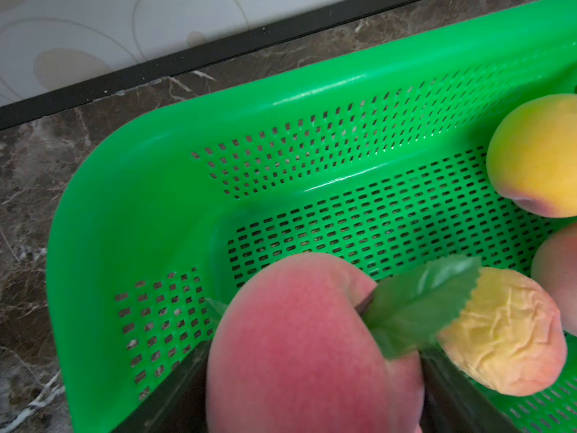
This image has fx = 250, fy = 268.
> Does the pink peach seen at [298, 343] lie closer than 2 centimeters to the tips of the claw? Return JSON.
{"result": false}
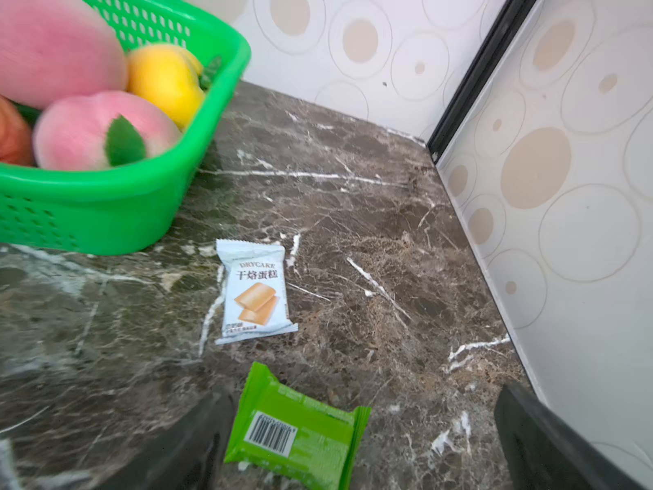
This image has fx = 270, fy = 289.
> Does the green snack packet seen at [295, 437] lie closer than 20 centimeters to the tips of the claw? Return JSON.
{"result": true}
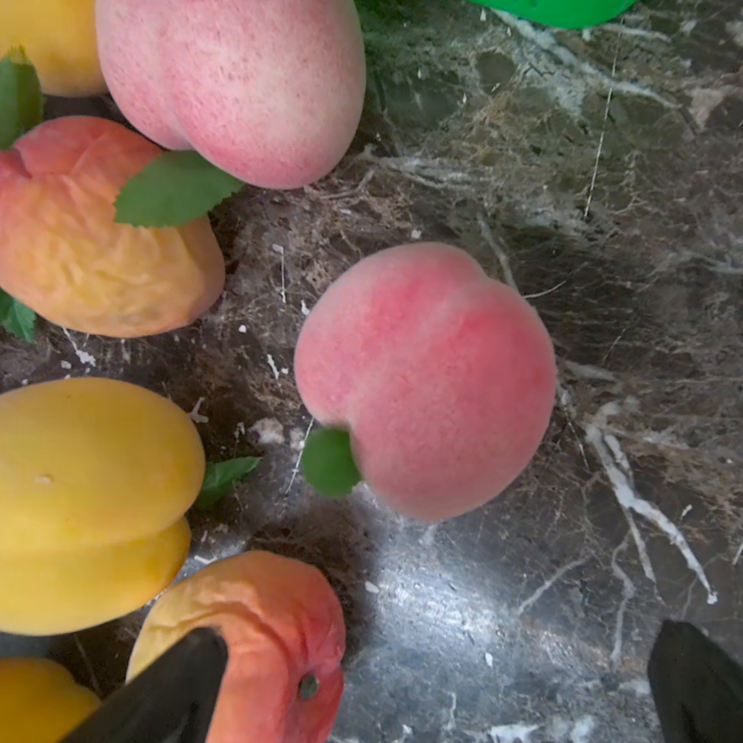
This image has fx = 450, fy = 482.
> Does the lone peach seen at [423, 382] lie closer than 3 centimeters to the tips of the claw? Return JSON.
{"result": false}
